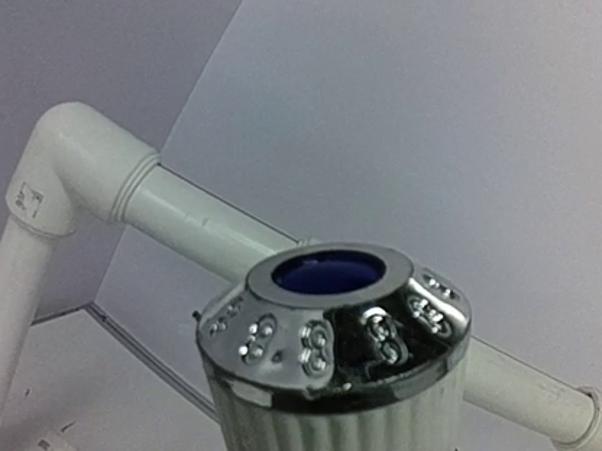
Pixel (x=556, y=185) is how far from the camera? That's 537 mm.
Work out how far pixel (x=115, y=74) is from the camera's viewpoint. It's 516 mm away.
how far between pixel (x=83, y=80) and pixel (x=148, y=382) I'd say 405 mm.
Which sits in front relative to the camera, pixel (x=148, y=382) or pixel (x=170, y=12)? Pixel (x=170, y=12) is nearer the lens.
I want to know how far pixel (x=83, y=80) is from the camera. Roughly 480 mm from the viewpoint.
Depth estimate for pixel (x=507, y=425), please. That's 576 mm.
Does pixel (x=297, y=171) lie beyond 1000 mm of the camera? Return a boolean. False
